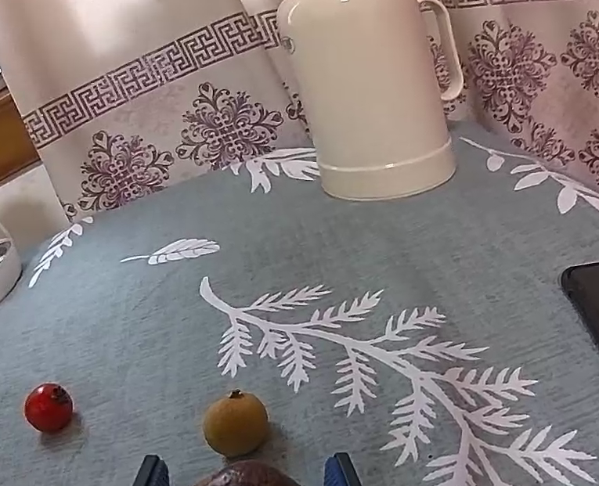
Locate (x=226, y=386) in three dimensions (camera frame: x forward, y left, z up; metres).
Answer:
(0.238, 0.037, -0.073)

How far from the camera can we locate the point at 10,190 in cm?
65.7

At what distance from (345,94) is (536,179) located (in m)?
0.163

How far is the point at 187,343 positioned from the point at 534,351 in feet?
0.644

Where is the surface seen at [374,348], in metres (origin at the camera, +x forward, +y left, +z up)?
(0.235, -0.038, -0.052)

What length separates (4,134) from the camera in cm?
61.1

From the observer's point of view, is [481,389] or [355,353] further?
[355,353]

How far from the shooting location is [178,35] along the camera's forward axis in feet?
1.880

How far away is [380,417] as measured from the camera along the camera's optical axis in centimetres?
19.3

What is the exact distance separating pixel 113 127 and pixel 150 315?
390 mm

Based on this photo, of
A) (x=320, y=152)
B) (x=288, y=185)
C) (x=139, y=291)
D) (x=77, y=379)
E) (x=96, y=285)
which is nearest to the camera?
(x=77, y=379)

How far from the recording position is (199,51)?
1.903 ft

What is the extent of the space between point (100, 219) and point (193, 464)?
455mm

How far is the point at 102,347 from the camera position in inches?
12.04

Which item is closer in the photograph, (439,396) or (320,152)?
(439,396)

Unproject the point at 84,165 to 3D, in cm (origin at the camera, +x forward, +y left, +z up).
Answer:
(59.8, 28.2, 11.4)

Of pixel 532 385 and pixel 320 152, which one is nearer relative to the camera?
pixel 532 385

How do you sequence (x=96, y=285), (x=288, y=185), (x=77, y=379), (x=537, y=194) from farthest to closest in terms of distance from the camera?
(x=288, y=185) → (x=96, y=285) → (x=537, y=194) → (x=77, y=379)

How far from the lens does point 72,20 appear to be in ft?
1.802

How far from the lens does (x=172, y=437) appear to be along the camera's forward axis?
21.3 centimetres

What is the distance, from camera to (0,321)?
1.319ft

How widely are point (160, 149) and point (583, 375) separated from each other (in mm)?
583

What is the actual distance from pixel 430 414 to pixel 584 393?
2.77 inches
